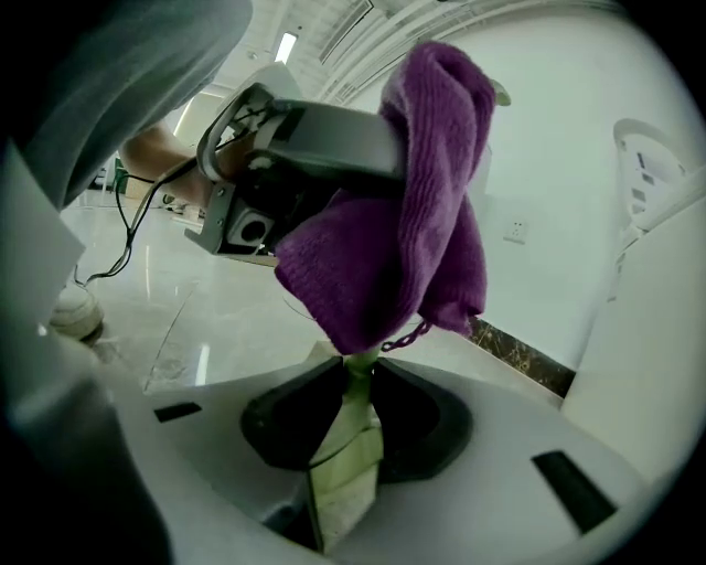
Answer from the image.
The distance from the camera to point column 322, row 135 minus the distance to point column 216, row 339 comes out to -136 mm.
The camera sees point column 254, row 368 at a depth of 189 mm.
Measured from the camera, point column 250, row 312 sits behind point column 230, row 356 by 113 mm.
